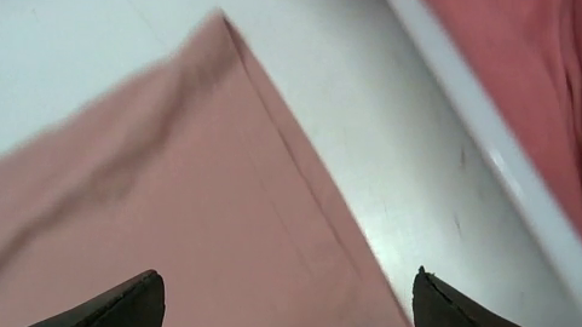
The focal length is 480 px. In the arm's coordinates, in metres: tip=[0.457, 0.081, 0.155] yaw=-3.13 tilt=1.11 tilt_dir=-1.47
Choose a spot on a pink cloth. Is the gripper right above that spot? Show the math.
Pink cloth: pixel (580, 47)
Going straight down, the gripper lands at: (338, 308)
Gap right in the picture ≈ 0.112 m
Gap up in the picture ≈ 0.101 m
Picture right, in the arm's axes = (cos(yaw), sin(yaw)) = (cos(-3.13), sin(-3.13)) = (-1.000, -0.012)
Picture up, in the arm's axes = (-sin(yaw), cos(yaw)) = (0.012, -1.000)
Move = gap right · picture right + gap up · picture up = 0.112 · (-1.000, -0.012) + 0.101 · (0.012, -1.000) = (-0.111, -0.102) m
New position = tip + move = (0.457, 0.081) + (-0.111, -0.102) = (0.346, -0.021) m
Distance to move = √((-0.111)² + (-0.102)²) = 0.151 m
Lined up (within 0.02 m)? 0.151 ≥ 0.02, so no
